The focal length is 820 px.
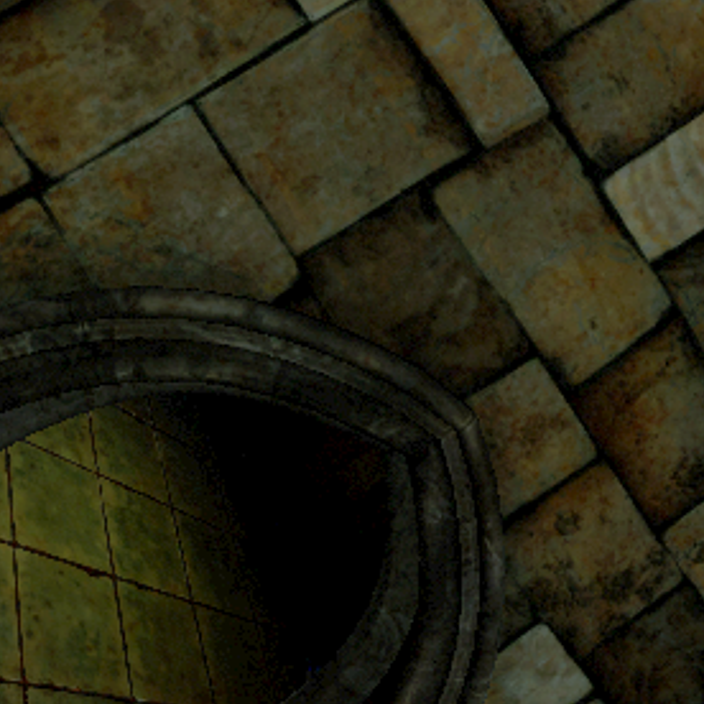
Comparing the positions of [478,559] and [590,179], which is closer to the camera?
[590,179]

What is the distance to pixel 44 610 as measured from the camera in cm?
724

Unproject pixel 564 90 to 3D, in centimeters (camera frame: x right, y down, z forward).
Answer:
(61, -74, 217)

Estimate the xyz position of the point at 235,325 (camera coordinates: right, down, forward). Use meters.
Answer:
(-0.28, -0.09, 2.24)

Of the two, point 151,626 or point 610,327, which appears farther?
point 151,626

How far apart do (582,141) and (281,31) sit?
90cm

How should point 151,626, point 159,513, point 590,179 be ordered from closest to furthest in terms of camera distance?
1. point 590,179
2. point 151,626
3. point 159,513

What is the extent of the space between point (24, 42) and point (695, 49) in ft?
6.19

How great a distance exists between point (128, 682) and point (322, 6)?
6.65 meters

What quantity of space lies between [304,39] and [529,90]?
0.65 m

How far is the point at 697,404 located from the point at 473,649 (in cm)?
97

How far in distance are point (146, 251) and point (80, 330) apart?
26 cm

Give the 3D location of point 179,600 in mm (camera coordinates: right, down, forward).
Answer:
(-1549, 2344, 8894)

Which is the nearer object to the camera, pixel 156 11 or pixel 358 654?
pixel 156 11

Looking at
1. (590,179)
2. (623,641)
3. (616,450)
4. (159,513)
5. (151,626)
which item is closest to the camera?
(590,179)

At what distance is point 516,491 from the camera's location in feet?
7.92

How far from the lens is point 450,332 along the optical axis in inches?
90.8

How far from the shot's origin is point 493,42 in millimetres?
2187

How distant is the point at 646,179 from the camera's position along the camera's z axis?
220 cm

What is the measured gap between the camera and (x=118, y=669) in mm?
7589

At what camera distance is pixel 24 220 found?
2372 millimetres

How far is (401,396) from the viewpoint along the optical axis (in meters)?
2.30

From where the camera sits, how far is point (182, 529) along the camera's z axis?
9.69m
